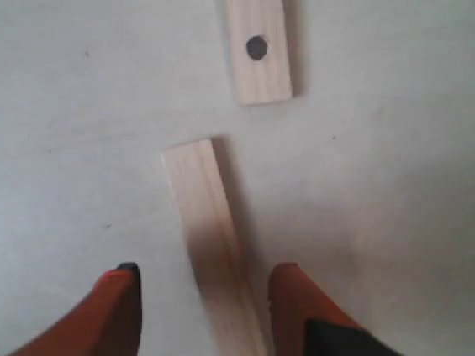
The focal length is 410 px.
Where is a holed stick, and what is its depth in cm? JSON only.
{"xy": [258, 50], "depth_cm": 12.9}
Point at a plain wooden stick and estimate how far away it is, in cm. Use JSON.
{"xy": [210, 252], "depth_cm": 14.0}
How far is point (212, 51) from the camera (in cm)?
13.9
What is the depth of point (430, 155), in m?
0.141
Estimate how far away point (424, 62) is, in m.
0.139
